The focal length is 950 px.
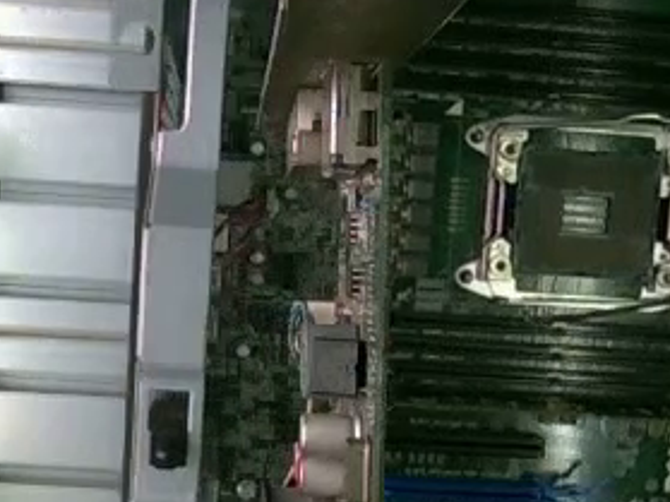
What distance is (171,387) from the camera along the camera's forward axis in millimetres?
228

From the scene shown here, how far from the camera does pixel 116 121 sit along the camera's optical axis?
0.391 metres

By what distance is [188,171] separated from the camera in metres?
0.240

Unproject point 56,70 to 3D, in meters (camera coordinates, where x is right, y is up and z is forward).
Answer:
(-0.114, 0.074, 0.388)

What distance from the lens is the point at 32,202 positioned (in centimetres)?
38.7

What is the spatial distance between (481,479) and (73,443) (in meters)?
0.171

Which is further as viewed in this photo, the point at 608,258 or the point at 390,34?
the point at 608,258

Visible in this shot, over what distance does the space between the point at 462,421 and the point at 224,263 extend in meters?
0.116

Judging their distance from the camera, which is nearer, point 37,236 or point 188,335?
point 188,335

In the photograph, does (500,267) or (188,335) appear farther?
(500,267)

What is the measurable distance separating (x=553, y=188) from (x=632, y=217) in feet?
0.113

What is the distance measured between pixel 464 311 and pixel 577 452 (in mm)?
77

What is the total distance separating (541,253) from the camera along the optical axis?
0.390 meters

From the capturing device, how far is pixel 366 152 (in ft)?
0.460

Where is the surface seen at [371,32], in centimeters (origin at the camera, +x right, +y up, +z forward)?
(0.5, 2.9, 12.9)

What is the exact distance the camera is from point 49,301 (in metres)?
0.388

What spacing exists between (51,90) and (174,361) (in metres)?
0.201

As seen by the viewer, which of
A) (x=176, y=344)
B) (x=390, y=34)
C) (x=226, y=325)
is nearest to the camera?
(x=390, y=34)

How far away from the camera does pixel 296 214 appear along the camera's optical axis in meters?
0.380

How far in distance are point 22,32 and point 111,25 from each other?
0.036m

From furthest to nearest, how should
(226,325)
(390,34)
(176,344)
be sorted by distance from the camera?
(226,325), (176,344), (390,34)

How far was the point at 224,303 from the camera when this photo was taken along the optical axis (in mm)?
375

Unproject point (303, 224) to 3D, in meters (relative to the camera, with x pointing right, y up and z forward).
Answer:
(-0.013, 0.010, 0.381)
